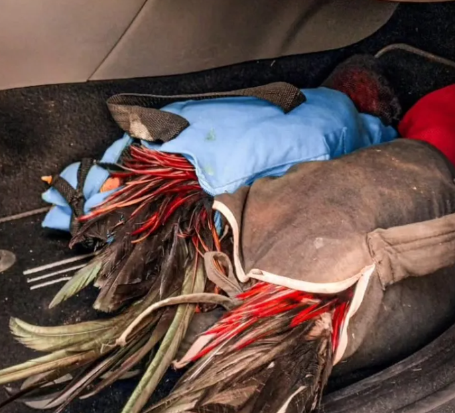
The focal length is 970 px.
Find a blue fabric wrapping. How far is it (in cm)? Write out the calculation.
Location: (244, 144)
Edge pixels: (43, 195), (375, 117)
Apparent span = √((375 - 43)² + (195 - 117)²) = 341 px
Real span ≈ 37.5 cm
Distance from the camera = focal length · real span / apparent span = 970 · 37.5 / 341 = 106.7 cm
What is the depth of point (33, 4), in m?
1.05
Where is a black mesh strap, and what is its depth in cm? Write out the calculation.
Location: (173, 124)
Edge pixels: (114, 118), (301, 92)
Apparent span = √((301 - 114)² + (118 - 92)²) = 189 px
Real span ≈ 21.3 cm
Distance from the camera = focal length · real span / apparent span = 970 · 21.3 / 189 = 109.3 cm
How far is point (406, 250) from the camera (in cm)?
90.8
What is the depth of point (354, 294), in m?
0.91
